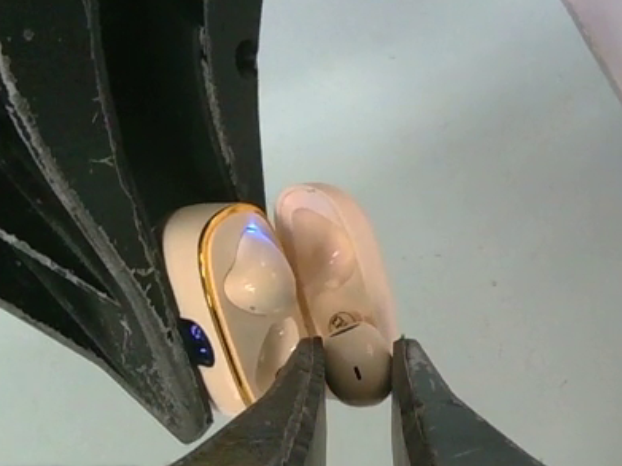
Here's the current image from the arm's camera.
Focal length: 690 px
Q: How far is the spot at (352, 234) from where the picture was taken in centimetres? Roughly is fine. Number only.
A: 15
Q: What is the Euclidean distance between the spot at (516, 231) and the spot at (567, 143) in centimetres? Roughly is fine. Number only.
A: 12
Q: how far away is the spot at (295, 409) from the camera in this shot
In centimetres, please. Roughly is fine. Number only.
A: 10
